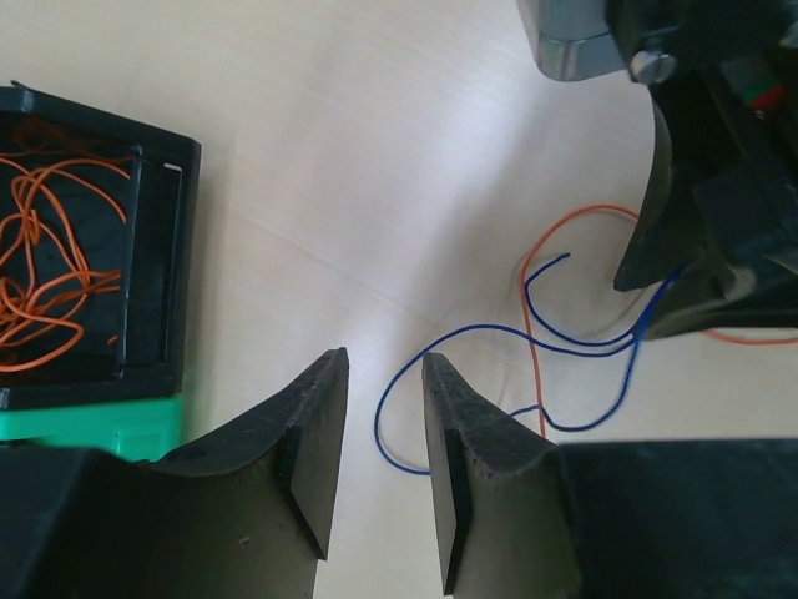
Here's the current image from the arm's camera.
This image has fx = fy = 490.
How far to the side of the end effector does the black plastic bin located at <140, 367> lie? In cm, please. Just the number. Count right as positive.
-10.9
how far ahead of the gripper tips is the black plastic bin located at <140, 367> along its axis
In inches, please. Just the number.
1.3
